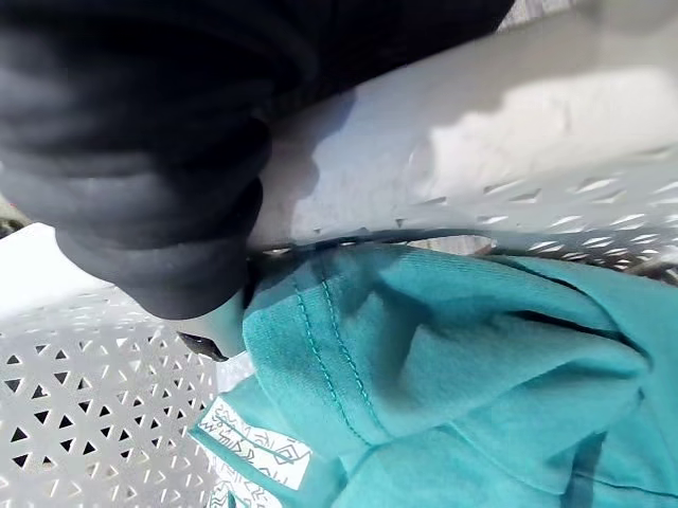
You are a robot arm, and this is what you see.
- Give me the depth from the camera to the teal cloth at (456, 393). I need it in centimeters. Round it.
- I'd say 8 cm.
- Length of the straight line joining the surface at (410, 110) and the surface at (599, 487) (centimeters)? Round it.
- 14 cm or so.
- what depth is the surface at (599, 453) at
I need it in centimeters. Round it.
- 10 cm.
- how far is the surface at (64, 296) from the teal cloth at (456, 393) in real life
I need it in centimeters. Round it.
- About 11 cm apart.
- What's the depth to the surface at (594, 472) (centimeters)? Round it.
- Estimated at 10 cm.
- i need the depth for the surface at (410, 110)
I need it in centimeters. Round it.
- Looks like 6 cm.
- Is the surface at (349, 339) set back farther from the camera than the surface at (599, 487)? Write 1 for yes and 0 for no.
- 0
